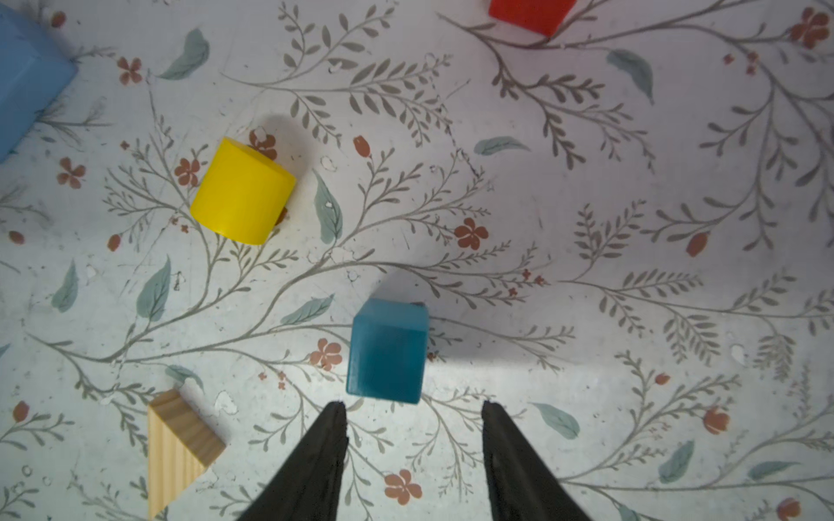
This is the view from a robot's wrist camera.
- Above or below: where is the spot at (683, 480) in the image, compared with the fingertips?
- Below.
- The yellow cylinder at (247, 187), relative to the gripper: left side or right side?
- Left.
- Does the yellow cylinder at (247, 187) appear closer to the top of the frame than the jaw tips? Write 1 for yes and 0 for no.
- 1.
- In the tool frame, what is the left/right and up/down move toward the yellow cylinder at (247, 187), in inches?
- 2.4 inches to the left, 2.3 inches up.
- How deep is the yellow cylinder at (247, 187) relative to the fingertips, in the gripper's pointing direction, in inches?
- 1.8 inches.
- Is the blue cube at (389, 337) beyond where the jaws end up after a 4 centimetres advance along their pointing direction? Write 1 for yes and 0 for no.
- 0
